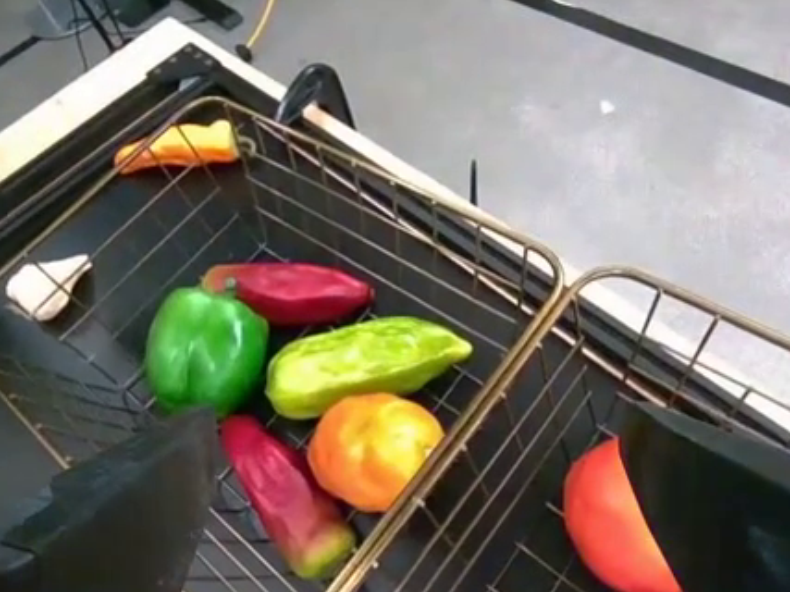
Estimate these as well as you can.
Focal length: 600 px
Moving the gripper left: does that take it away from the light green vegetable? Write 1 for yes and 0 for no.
0
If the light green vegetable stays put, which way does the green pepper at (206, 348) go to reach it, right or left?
Right.
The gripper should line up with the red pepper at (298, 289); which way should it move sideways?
Left.
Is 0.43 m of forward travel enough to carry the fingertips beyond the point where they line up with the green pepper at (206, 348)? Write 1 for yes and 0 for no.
1
